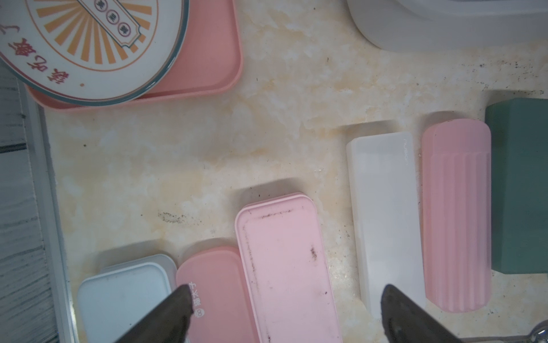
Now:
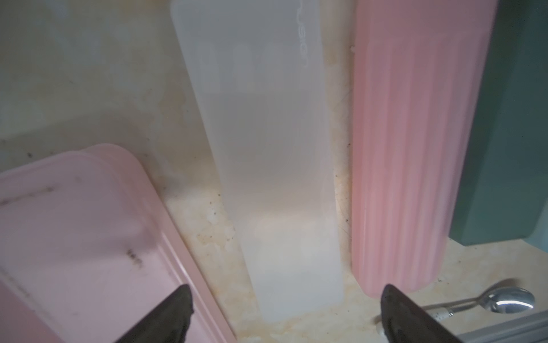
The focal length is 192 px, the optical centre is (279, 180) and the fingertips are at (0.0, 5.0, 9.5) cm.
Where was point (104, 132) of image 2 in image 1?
[296, 186]
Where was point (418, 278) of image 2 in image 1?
[475, 302]
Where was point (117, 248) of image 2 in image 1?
[307, 246]
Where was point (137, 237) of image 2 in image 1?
[317, 241]
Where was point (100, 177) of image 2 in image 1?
[309, 207]
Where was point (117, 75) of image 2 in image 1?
[310, 161]
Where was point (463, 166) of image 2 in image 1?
[491, 220]
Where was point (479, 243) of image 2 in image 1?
[515, 273]
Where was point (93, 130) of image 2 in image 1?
[292, 185]
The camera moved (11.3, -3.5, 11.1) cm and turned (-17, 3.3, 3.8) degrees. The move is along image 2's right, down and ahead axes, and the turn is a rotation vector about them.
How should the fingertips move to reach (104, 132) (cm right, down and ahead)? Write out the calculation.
Same point in image 1: (296, 186)
Lens distortion: small
Without the rotation = (296, 186) rotated by (17, -3.3, -3.8) degrees = (284, 127)
Parallax in x = 284 - 104 = 180 px
Pixels from centre = 284 - 279 = 5 px
Depth = (focal length · move right - pixels from centre · move ahead) / parallax = (192 · 11.3 - 5 · 11.1) / 180 = (2169.6 - 55.5) / 180 = 2114.1 / 180 = 11.7 cm
Right of the camera ≈ -10.8 cm
Down from the camera ≈ -2.8 cm
Offset = (right, down, depth) - fingertips = (-10.8, -2.8, 11.7) - (0.0, 5.0, 9.5) = (-10.8, -7.8, 2.2) cm
If I closed now, would that point be between the fingertips? no
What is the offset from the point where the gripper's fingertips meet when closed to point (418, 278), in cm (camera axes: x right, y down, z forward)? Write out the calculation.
Same point in image 1: (475, 302)
Lens distortion: small
Without the rotation = (475, 302) rotated by (17, -3.3, -3.8) degrees = (438, 219)
Parallax in y = 219 - 278 = -59 px
Pixels from centre = 219 - 180 = 39 px
Depth = (focal length · move down - pixels from centre · move ahead) / parallax = (192 · (-3.5) - 39 · 11.1) / (-59) = (-672 - 432.9) / (-59) = -1104.9 / (-59) = 18.7 cm
Right of the camera ≈ 13.6 cm
Down from the camera ≈ 8.9 cm
Offset = (right, down, depth) - fingertips = (13.6, 8.9, 18.7) - (0.0, 5.0, 9.5) = (13.6, 3.9, 9.2) cm
If I closed now, would that point be between the fingertips? no
